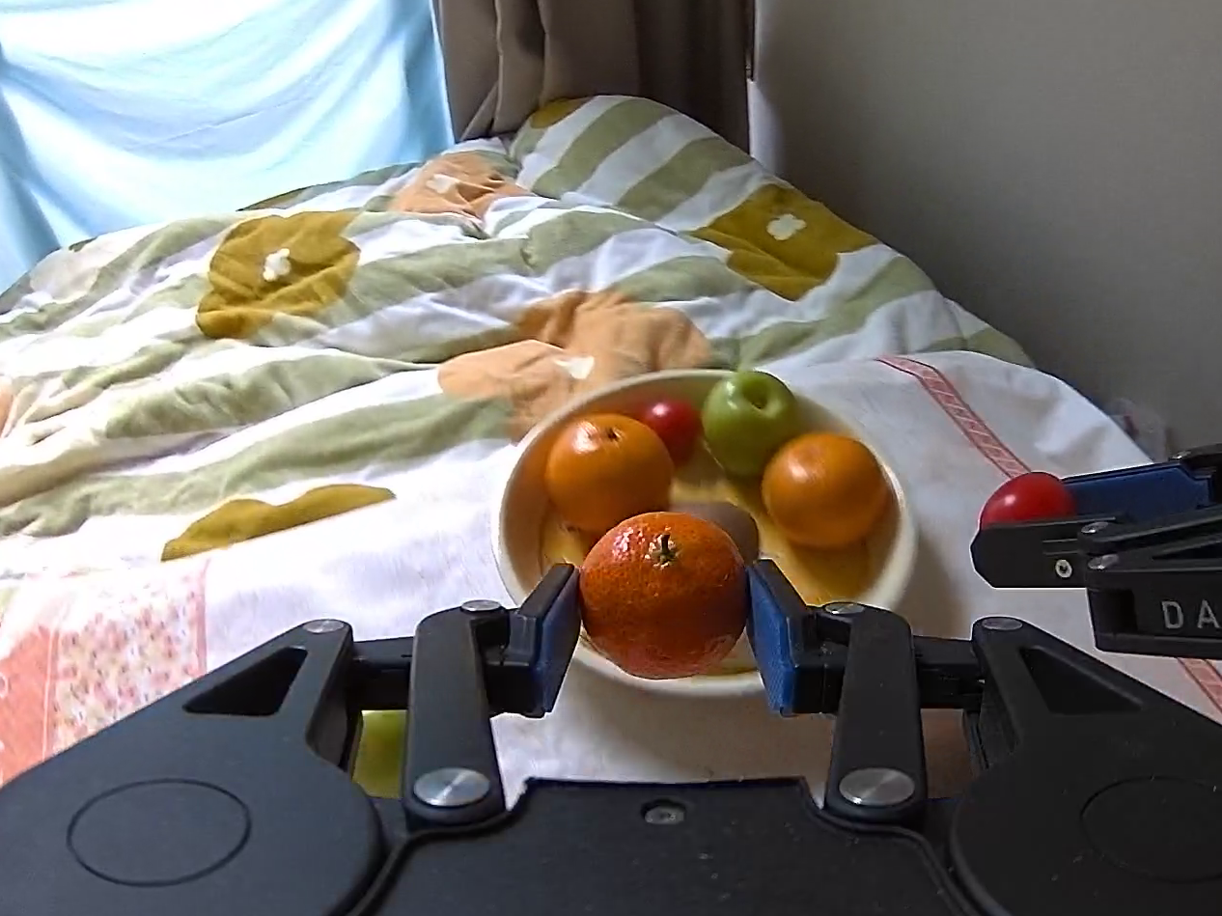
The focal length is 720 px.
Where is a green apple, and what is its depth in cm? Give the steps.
Position in the image: (748, 411)
Opposite edges: (713, 456), (781, 381)
Apparent size = √((781 - 713)² + (456 - 381)²) = 101 px
Actual size ≈ 5.2 cm
Distance = focal length · actual size / apparent size = 720 · 5.2 / 101 = 37.1 cm
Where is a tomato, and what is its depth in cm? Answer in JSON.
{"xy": [1032, 498], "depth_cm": 19.0}
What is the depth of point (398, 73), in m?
1.283
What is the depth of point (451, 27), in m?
1.102
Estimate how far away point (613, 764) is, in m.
0.272
